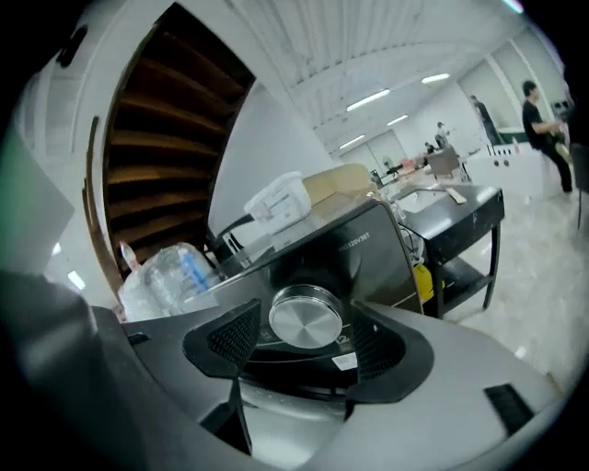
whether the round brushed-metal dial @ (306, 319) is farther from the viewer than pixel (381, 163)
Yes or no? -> No.
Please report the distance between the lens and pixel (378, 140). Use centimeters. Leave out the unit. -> 468.2
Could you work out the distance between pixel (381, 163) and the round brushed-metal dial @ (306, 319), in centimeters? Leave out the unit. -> 687.2
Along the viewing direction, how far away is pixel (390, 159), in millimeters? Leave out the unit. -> 4894
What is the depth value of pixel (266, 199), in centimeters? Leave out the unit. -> 29.6
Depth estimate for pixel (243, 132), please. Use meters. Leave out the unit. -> 1.335
